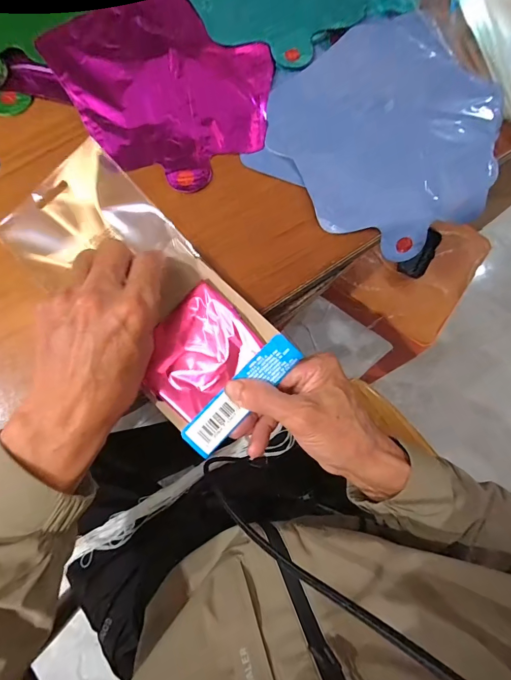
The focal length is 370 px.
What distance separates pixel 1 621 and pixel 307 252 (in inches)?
13.45

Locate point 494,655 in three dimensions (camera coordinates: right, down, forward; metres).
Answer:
(0.118, 0.156, 0.181)

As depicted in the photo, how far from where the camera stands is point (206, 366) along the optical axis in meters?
0.293

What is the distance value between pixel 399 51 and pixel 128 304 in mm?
399

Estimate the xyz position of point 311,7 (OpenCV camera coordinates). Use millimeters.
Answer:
(59, -347, 386)

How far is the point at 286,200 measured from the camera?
35.1cm

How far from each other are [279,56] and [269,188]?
0.153 meters

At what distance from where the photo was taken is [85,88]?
358 millimetres

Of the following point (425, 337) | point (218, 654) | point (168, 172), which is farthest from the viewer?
point (425, 337)

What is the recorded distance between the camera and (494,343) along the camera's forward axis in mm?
1214

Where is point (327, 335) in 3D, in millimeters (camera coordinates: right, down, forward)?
(227, -15, 1163)

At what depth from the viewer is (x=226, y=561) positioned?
0.276 meters

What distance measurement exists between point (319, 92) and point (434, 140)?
0.126 m

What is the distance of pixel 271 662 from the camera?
0.741 feet

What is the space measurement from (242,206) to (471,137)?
0.757 feet

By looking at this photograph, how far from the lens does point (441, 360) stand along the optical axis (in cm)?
119.7

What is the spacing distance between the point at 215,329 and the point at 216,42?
31.0 cm

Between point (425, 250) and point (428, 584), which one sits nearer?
point (428, 584)

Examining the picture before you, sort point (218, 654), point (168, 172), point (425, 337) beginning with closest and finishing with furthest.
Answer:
point (218, 654) → point (168, 172) → point (425, 337)

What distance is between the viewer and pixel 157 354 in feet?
0.977

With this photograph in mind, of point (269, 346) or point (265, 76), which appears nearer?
point (269, 346)

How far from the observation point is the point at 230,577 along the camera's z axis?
0.264 meters

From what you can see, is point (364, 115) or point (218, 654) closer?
point (218, 654)
